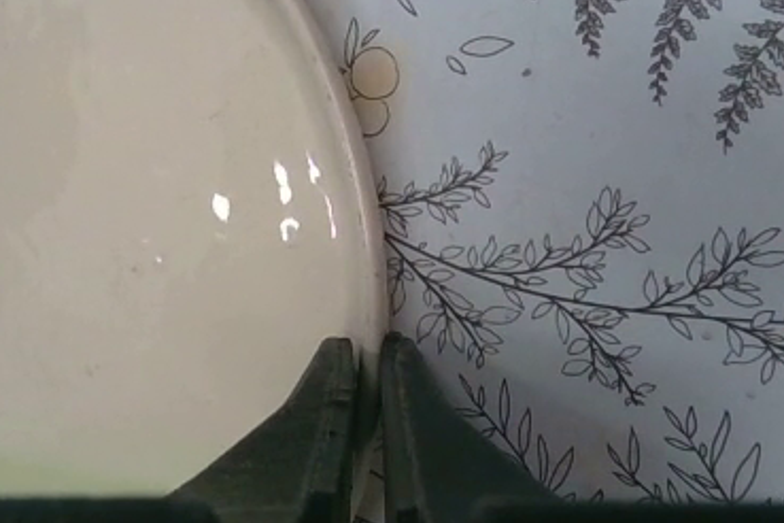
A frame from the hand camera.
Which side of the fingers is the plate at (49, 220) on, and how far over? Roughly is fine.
Left by 0.07 m
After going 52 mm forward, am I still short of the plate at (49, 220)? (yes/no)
No
